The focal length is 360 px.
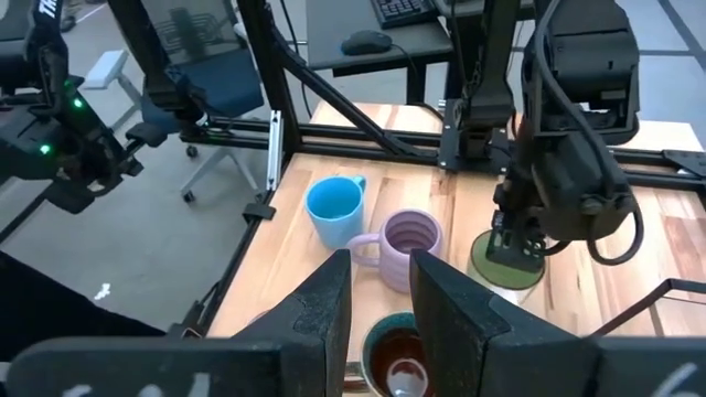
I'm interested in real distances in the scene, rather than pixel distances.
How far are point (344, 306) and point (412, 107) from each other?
0.785 metres

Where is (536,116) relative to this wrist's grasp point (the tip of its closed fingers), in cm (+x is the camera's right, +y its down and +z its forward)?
(14.1, -8.6, 17.8)

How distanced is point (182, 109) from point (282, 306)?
805 mm

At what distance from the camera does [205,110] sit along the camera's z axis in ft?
2.637

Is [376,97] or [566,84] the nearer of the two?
[566,84]

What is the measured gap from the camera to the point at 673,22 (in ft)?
8.230

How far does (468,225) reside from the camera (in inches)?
23.61

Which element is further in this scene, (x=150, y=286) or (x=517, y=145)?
(x=150, y=286)

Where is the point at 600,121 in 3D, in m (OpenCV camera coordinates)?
(0.199, -0.062, 0.281)

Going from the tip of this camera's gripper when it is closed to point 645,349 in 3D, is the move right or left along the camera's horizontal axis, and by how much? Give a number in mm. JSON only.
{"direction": "right", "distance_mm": 18}

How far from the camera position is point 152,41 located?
64.1 cm

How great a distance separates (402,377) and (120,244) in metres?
1.717

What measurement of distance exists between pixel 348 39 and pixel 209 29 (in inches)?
43.26

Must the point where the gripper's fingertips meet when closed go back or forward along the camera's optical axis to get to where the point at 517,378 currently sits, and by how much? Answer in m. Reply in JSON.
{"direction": "back", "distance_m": 0.058}

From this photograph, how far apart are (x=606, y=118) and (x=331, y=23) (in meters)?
0.874

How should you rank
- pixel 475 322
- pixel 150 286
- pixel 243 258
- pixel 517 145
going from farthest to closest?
1. pixel 150 286
2. pixel 243 258
3. pixel 517 145
4. pixel 475 322

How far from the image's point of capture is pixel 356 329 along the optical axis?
19.92 inches

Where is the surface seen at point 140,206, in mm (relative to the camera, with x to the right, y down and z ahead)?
(-1090, 35, 1855)

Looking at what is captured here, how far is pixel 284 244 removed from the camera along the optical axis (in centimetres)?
61.3

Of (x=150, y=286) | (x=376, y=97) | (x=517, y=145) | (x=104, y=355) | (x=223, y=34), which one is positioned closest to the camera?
(x=104, y=355)

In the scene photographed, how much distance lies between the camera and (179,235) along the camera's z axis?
67.33 inches

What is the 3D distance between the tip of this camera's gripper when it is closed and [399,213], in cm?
39.6

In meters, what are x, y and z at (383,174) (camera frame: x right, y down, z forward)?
(0.065, -0.049, 0.692)

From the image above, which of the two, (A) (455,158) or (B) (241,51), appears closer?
(A) (455,158)

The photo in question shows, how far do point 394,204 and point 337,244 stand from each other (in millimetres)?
137

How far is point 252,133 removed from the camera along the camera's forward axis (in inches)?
31.85

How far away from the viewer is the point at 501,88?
0.542 m
